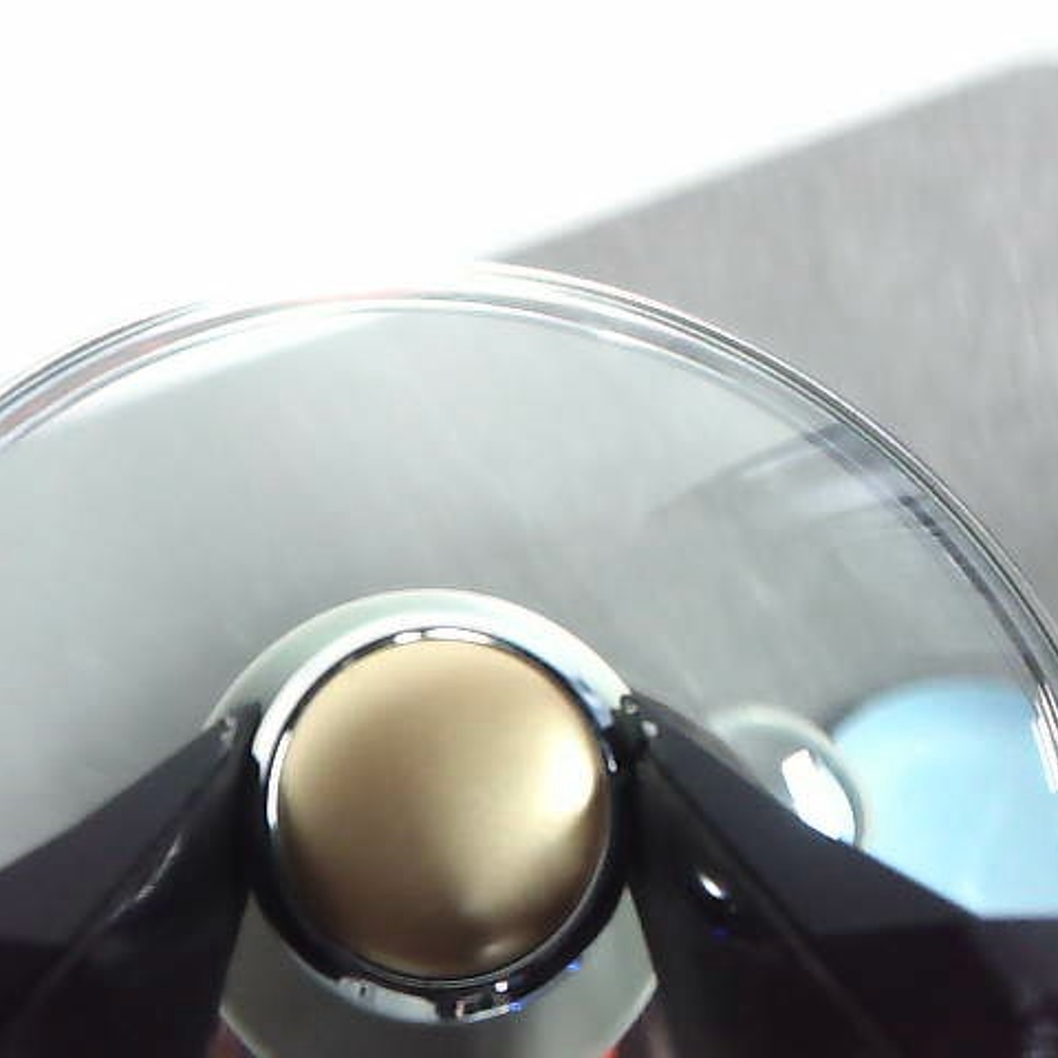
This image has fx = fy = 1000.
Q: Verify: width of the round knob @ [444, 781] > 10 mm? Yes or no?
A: Yes
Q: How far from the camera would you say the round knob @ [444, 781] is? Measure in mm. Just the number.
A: 105
